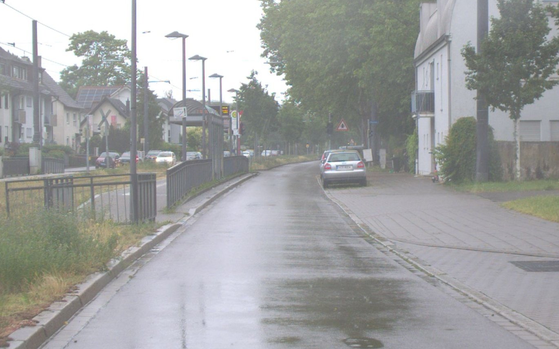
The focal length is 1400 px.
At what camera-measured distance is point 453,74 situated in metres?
57.9

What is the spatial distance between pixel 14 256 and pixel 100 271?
2049 mm

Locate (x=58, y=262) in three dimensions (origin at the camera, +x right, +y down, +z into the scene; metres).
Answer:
(-2.11, 0.83, 13.34)

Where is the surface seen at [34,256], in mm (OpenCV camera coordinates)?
(-2352, 783, 13398)

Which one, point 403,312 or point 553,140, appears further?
point 553,140

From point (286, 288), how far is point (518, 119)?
39.7 meters

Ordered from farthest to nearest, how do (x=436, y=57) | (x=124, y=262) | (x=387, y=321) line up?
(x=436, y=57), (x=124, y=262), (x=387, y=321)

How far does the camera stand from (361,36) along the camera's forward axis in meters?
74.0

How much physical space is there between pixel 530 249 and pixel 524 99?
2599cm

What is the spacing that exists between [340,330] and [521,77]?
34.5 m

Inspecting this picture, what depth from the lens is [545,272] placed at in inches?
662

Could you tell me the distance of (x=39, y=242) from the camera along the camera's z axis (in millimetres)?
14040

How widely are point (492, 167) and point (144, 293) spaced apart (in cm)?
3574

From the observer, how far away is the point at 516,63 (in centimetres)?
4573

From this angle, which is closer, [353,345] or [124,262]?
[353,345]

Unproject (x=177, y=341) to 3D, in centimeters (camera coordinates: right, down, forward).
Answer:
(-78, 128, 1075)

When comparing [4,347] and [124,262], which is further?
[124,262]

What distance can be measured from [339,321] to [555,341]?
1982mm

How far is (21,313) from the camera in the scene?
1151 cm

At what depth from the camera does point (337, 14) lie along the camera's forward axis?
2956 inches

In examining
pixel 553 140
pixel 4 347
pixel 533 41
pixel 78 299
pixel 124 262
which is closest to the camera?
pixel 4 347

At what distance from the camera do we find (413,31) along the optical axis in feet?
242

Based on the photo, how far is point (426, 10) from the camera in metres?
72.3
